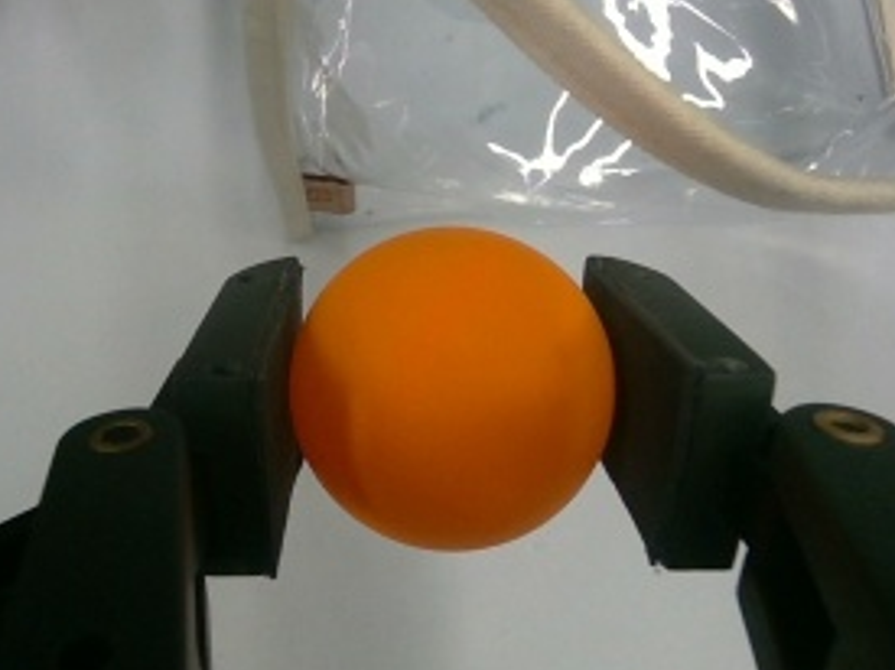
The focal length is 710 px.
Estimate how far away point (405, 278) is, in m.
0.092
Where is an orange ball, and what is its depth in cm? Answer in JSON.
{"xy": [454, 365], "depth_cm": 8.4}
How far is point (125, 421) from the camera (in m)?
0.074
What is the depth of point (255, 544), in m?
0.081
